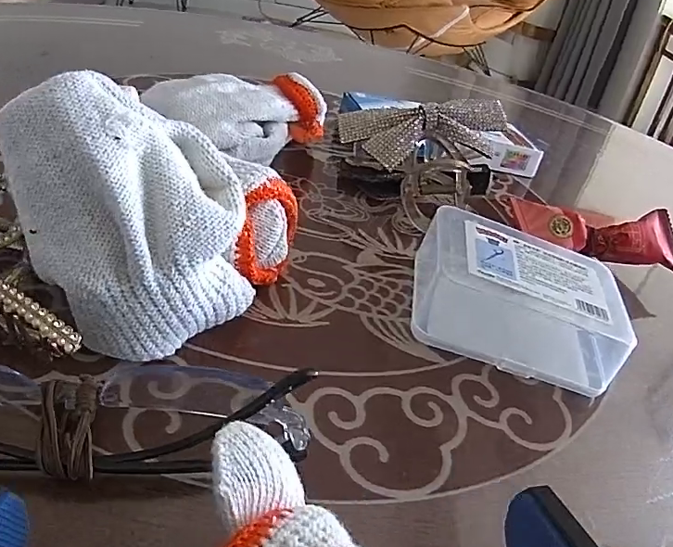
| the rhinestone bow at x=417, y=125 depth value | 331 millimetres |
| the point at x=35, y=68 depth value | 402 millimetres |
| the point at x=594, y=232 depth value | 362 millimetres |
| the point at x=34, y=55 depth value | 429 millimetres |
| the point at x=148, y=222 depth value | 186 millimetres |
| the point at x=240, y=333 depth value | 226 millimetres |
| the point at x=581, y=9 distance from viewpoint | 2801 millimetres |
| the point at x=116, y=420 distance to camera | 177 millimetres |
